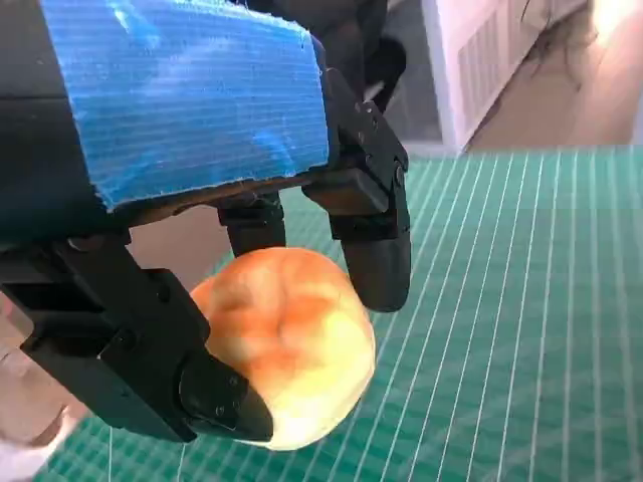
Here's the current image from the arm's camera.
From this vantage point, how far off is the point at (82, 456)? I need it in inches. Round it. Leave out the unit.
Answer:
8
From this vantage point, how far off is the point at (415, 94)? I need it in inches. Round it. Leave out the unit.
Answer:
61
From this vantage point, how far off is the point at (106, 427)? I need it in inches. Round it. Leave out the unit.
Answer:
8
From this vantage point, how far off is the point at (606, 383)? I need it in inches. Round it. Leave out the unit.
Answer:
6
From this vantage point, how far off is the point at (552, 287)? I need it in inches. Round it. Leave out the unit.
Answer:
7
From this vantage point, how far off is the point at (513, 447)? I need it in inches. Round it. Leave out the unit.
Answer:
6
